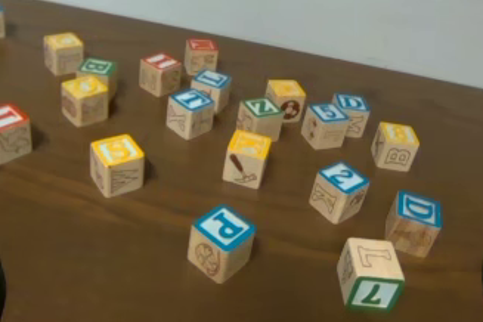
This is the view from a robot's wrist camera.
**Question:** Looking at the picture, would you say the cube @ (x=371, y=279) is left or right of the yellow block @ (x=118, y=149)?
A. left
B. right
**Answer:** B. right

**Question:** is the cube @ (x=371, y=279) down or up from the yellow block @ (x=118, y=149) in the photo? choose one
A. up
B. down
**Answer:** B. down

